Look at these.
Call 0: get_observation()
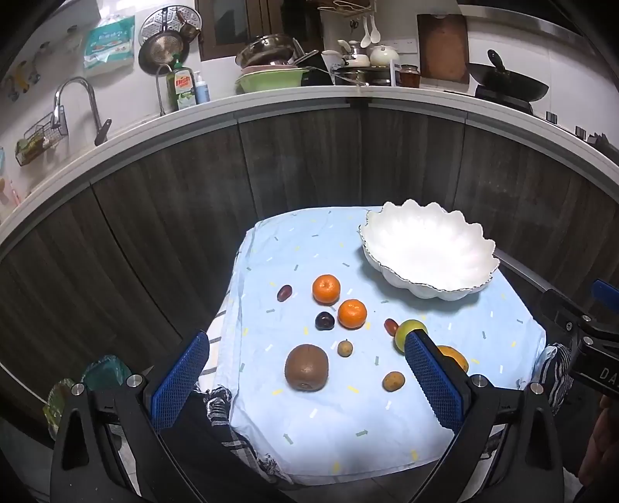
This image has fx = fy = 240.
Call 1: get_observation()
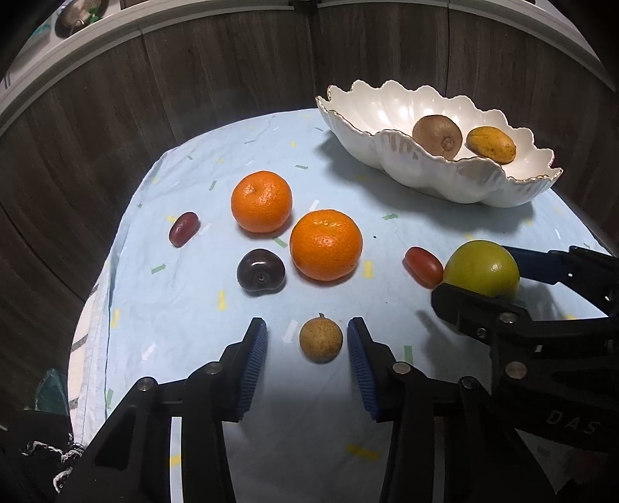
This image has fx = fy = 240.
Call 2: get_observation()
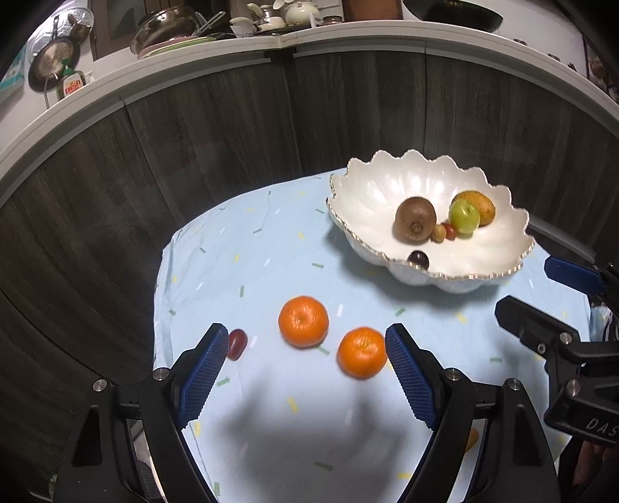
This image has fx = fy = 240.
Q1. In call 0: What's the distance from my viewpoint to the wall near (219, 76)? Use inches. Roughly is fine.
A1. Around 30 inches

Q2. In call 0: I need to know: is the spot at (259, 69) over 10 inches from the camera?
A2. Yes

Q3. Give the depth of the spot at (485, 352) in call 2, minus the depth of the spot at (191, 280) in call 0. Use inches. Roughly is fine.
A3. -19 inches

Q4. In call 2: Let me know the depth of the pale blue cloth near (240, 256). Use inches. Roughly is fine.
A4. Around 13 inches

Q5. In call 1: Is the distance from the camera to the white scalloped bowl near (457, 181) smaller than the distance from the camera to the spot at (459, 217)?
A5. Yes

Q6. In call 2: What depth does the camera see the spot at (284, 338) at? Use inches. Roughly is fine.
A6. Around 9 inches

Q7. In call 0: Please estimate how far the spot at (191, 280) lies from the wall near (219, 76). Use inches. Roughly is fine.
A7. Around 35 inches

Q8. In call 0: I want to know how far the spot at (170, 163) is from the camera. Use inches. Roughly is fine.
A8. Around 18 inches

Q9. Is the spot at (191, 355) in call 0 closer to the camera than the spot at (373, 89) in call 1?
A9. Yes

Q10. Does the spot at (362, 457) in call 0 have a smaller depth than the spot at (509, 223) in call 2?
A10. Yes

